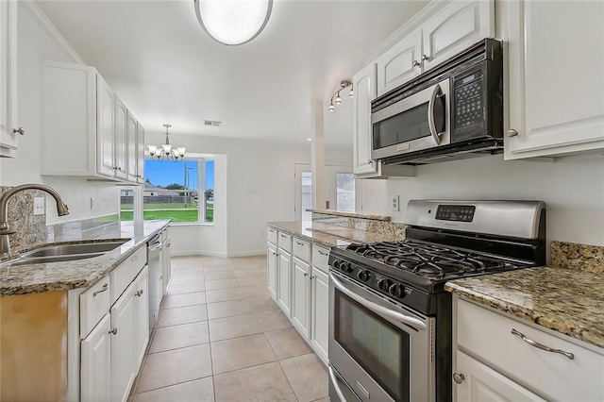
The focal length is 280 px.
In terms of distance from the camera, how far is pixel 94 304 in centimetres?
116

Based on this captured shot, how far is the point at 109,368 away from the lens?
4.25 ft

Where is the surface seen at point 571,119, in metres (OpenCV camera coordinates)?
(0.95, -0.29, 0.98)

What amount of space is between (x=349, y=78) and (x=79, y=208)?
2.95 meters

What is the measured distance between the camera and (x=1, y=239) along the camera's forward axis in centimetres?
145

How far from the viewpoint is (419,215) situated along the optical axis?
184cm

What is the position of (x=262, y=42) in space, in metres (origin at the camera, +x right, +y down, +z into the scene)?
(-0.31, -1.26, 2.23)

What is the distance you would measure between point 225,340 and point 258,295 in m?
1.08

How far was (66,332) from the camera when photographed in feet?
3.31

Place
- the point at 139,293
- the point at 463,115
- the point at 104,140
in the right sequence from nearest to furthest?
the point at 463,115, the point at 139,293, the point at 104,140

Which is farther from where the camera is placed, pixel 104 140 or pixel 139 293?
pixel 104 140

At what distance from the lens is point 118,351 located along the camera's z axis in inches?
56.6

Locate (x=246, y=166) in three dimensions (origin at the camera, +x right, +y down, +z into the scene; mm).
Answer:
(-1160, -723, 5875)

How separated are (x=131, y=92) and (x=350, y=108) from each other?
277 centimetres

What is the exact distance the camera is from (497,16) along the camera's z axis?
1.20 meters

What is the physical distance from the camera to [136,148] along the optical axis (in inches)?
136

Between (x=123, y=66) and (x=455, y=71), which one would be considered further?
(x=123, y=66)

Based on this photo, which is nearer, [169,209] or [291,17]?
[291,17]

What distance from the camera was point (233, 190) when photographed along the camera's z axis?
5766mm

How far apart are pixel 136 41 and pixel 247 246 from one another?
4280 mm

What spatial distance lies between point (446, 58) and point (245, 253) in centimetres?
517

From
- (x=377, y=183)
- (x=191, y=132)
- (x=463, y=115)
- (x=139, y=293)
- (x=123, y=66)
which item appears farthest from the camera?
(x=377, y=183)

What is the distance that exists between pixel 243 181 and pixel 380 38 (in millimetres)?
4182
